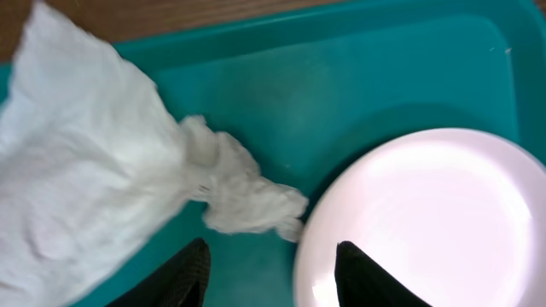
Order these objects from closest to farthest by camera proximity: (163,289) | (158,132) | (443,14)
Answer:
(163,289) → (158,132) → (443,14)

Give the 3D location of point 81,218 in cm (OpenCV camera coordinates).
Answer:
(-10.7, 3.6, 15.2)

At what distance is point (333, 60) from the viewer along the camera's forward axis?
7.08 inches

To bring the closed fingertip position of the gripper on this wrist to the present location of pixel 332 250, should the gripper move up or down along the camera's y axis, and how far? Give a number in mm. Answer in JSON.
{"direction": "down", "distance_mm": 32}

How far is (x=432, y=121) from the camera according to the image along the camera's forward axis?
0.189 m

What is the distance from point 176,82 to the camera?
175 millimetres

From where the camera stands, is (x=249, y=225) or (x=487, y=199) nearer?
(x=249, y=225)

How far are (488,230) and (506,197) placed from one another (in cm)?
2.6

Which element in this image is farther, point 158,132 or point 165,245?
point 165,245

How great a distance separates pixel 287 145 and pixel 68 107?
0.131 meters

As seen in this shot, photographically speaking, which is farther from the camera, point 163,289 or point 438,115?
point 438,115

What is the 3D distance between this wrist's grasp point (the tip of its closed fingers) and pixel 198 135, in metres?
0.088

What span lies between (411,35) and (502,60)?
2.58 inches

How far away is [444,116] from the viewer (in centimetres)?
18.9

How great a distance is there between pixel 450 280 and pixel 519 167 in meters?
0.090

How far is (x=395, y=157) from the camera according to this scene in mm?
176

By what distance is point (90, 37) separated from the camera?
0.510 feet

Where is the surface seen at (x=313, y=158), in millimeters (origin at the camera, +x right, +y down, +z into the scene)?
(26, 3, 186)

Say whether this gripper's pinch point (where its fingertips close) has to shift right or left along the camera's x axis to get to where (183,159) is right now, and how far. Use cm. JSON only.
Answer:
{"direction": "left", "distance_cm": 5.0}

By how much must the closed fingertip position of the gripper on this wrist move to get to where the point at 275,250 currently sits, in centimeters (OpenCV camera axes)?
(0.2, 3.2, 9.5)

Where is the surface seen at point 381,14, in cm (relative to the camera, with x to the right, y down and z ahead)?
(6.6, -8.7, 17.1)

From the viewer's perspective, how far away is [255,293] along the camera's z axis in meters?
0.193

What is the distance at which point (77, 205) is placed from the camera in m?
0.152

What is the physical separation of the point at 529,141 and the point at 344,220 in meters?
0.138

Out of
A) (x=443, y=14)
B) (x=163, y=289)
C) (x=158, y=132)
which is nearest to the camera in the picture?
(x=163, y=289)

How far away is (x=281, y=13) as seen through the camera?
16.5 cm

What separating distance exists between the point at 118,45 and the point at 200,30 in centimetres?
4.8
